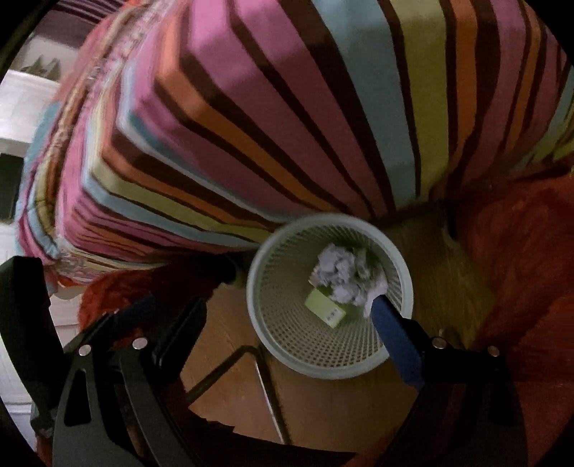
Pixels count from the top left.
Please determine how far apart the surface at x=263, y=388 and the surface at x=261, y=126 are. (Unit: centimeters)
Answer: About 72 cm
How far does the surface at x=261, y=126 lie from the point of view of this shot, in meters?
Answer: About 0.15 m
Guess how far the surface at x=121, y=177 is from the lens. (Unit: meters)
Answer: About 0.16 m
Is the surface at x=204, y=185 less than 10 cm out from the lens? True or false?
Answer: False
